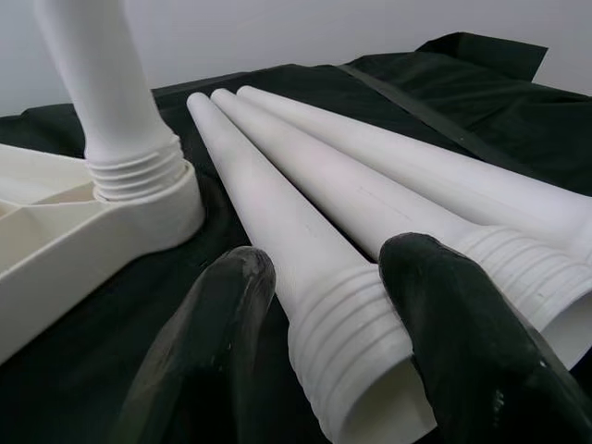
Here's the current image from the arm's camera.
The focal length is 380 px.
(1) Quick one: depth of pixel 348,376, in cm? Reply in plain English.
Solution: The distance from the camera to pixel 348,376 is 8.3 centimeters.
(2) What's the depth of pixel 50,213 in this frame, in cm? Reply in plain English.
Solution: The distance between the camera and pixel 50,213 comes out to 20.2 centimeters.
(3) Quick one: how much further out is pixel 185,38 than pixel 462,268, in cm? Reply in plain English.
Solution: The depth gap between pixel 462,268 and the farther pixel 185,38 is 38.6 centimeters.
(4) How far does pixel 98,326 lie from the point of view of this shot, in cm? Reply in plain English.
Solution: Pixel 98,326 lies at roughly 16.2 centimeters from the camera.
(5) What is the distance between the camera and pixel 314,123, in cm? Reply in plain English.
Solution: The z-distance from the camera to pixel 314,123 is 26.6 centimeters.
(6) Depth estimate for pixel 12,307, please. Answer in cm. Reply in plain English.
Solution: The z-distance from the camera to pixel 12,307 is 14.7 centimeters.
